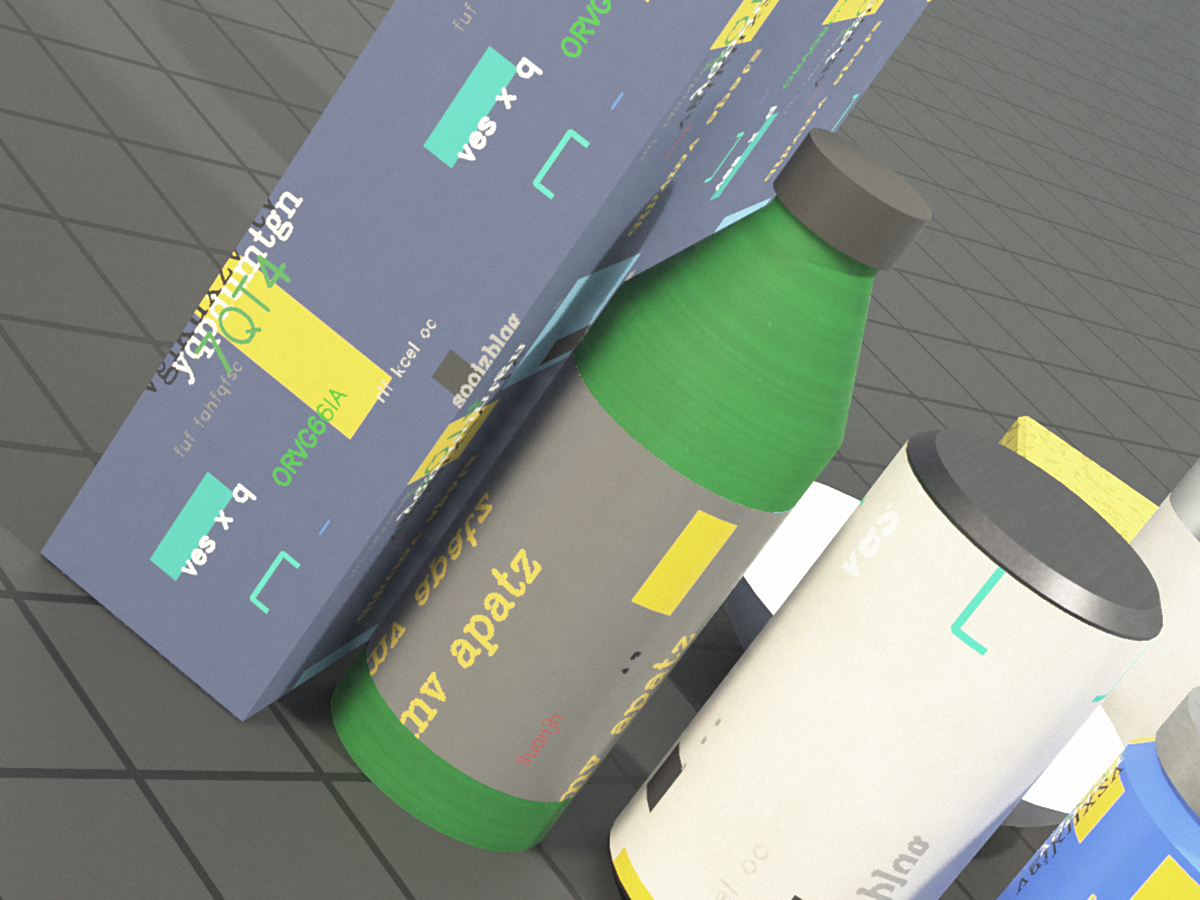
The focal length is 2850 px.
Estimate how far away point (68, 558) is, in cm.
59.4
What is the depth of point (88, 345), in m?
0.691
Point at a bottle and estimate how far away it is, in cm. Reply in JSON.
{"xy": [626, 507], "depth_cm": 57.0}
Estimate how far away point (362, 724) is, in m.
0.604
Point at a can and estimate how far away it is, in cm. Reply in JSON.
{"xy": [898, 691], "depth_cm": 58.0}
